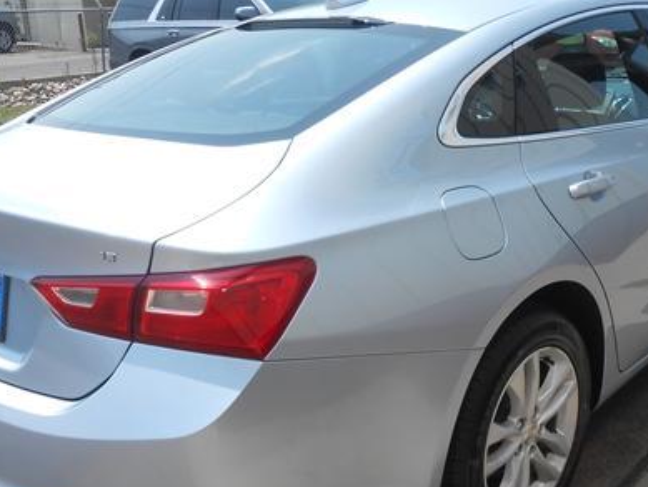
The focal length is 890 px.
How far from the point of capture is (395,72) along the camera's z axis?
2.48 metres

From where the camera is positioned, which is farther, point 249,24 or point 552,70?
point 249,24

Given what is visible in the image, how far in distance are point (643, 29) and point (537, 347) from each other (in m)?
1.55

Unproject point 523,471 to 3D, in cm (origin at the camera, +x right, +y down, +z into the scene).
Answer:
(59, 67, 259)

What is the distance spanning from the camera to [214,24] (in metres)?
12.7

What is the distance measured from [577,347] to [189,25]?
445 inches

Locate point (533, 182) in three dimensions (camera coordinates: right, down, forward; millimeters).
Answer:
(606, -175, 2541)

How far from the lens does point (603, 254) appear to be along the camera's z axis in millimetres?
2750

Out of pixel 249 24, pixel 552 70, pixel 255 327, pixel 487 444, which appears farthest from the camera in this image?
pixel 249 24

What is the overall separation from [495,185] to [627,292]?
0.81 m

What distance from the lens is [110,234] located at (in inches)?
78.1

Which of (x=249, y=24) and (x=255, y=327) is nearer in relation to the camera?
(x=255, y=327)

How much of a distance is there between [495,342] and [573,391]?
54cm

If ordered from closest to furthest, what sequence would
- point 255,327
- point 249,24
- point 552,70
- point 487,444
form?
point 255,327
point 487,444
point 552,70
point 249,24

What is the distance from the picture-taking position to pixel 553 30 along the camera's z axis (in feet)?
9.51

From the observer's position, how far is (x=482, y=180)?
2397 millimetres

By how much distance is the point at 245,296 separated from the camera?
1.90 metres

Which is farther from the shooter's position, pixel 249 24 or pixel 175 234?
pixel 249 24

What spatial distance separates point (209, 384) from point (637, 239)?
169 cm

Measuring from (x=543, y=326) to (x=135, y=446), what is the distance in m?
1.21

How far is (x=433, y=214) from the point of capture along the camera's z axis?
2.22 m

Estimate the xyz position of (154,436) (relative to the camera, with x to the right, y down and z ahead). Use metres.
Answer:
(-0.36, 0.41, 1.89)

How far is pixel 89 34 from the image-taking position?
26.3m
